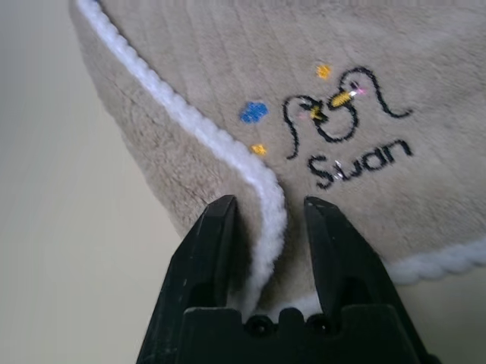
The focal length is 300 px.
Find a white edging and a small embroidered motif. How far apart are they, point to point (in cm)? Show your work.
White edging: pixel (228, 149), depth ≈ 12.4 cm
Small embroidered motif: pixel (252, 114), depth ≈ 12.5 cm
Offset across the image ≈ 1.8 cm
Depth offset = 12.5 − 12.4 = 0.1 cm
Total distance = √(offset across the image² + depth offset²) = √(1.8² + 0.1²) = 1.8 cm
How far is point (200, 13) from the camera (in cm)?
14.5
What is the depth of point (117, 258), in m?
0.14
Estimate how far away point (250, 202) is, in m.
0.12
